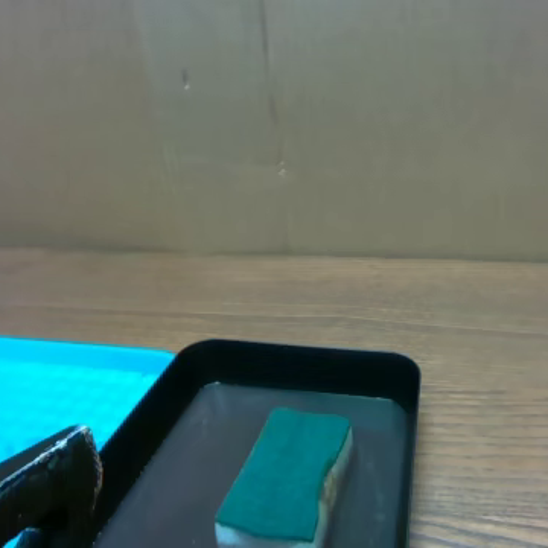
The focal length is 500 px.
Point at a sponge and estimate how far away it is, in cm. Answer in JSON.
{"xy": [277, 507], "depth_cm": 26.4}
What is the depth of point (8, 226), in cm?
74.1
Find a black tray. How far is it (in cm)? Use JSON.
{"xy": [175, 451], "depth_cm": 34.5}
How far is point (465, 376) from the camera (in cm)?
41.0
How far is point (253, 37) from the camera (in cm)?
54.6
